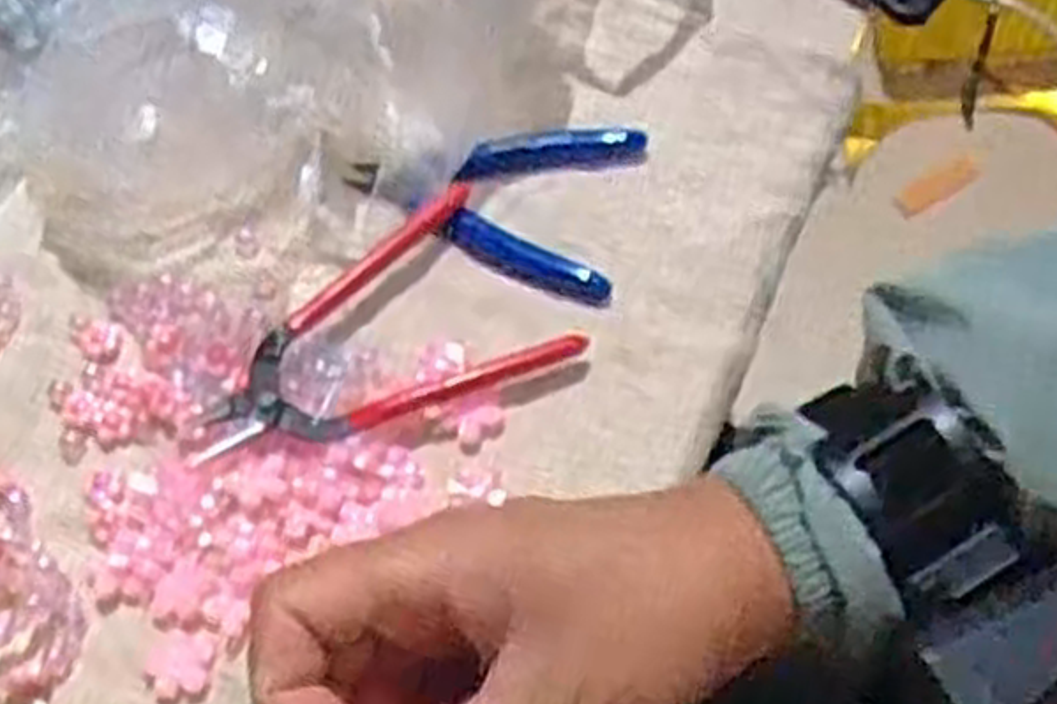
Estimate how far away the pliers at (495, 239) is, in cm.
55.5
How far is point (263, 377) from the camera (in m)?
0.517
